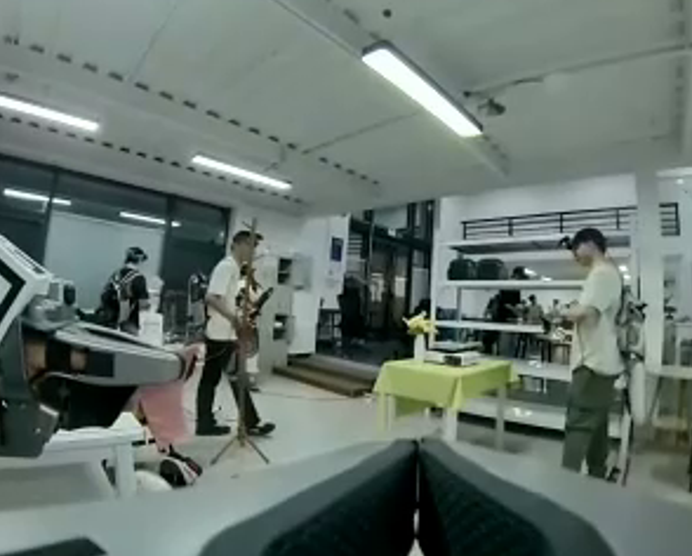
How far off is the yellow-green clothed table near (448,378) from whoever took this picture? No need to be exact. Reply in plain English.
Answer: The scene depth at the yellow-green clothed table near (448,378) is 200cm.
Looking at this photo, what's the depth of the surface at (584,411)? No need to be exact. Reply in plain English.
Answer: The scene depth at the surface at (584,411) is 165cm.
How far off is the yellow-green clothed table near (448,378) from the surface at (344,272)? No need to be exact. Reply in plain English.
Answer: A string stretched from the surface at (344,272) to the yellow-green clothed table near (448,378) would measure 379cm.
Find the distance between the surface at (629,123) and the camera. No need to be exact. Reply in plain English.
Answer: The photo places the surface at (629,123) at a depth of 238cm.
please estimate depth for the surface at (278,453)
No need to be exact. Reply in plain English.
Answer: The range from the camera to the surface at (278,453) is 256cm.
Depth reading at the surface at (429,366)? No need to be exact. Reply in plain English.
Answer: The photo places the surface at (429,366) at a depth of 228cm.
